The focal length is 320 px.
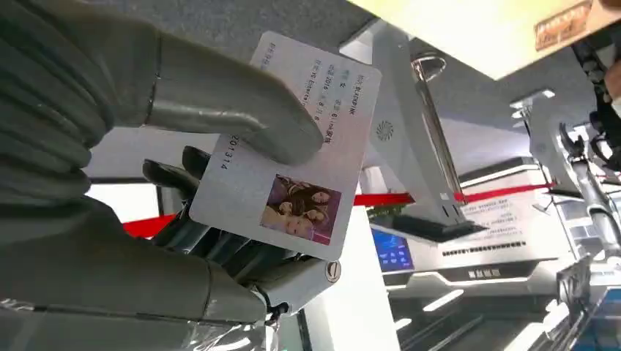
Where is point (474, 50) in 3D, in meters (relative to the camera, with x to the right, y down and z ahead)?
(0.215, -0.168, 0.415)

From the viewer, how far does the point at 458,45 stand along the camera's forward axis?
1.301 ft

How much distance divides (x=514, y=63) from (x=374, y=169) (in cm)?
425.9

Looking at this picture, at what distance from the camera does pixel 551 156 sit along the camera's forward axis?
2.714 metres

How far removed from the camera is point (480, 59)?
43.9cm

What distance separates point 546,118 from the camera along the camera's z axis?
281.3 centimetres

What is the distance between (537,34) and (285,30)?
3.348 ft

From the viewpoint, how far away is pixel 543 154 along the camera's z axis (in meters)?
2.798

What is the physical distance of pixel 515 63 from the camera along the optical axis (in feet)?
1.527

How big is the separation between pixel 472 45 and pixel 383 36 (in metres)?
1.198

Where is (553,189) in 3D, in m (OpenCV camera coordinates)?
(2.152, 0.105, 2.779)

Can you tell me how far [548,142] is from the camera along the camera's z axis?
107.74 inches

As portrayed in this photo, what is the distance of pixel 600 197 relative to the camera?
65.50 inches

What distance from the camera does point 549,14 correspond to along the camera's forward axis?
1.214 ft

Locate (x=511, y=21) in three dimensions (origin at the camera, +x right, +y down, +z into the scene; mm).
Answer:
(236, -185, 370)
